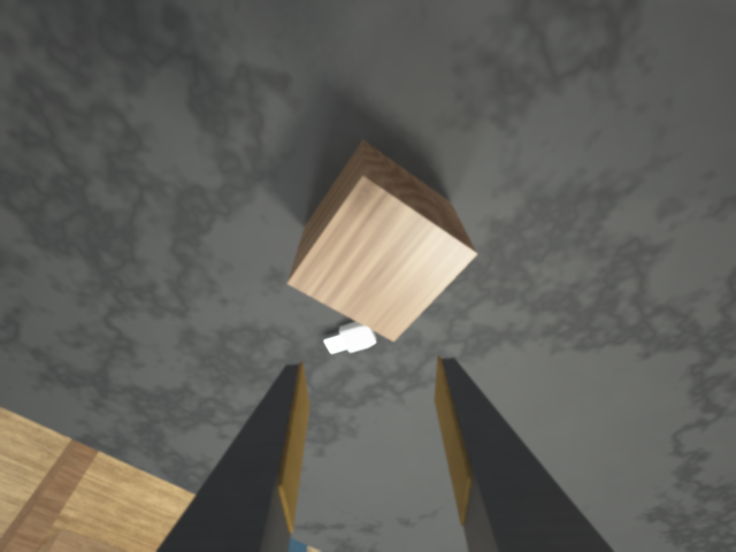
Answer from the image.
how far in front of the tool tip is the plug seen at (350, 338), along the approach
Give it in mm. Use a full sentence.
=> The gripper's remaining advance to be level with the plug seen at (350, 338) is 113 millimeters.
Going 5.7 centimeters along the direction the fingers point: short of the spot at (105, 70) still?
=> yes
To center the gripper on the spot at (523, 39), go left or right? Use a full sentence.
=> Horizontally, the spot at (523, 39) is offset from the gripper to the right.
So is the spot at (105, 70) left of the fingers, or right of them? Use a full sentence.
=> To line up with the spot at (105, 70), the gripper must shift left.
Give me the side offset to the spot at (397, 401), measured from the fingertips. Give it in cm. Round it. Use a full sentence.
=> The off-center distance of the spot at (397, 401) from the gripper centerline is 2 centimeters to the right.
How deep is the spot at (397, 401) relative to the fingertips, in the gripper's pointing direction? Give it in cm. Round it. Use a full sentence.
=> Along the tool axis, the spot at (397, 401) sits beyond the tool tip by 12 centimeters.
